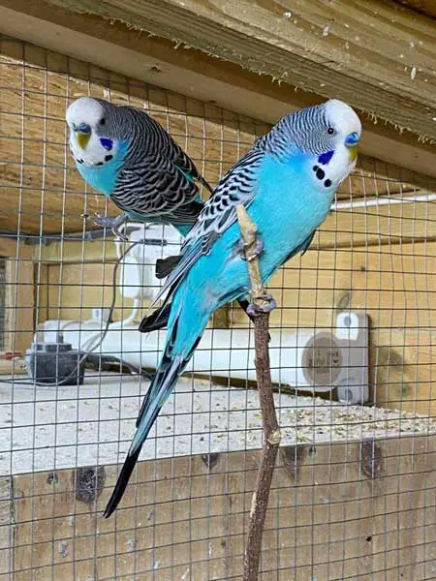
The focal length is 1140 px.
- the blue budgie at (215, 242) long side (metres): 0.195
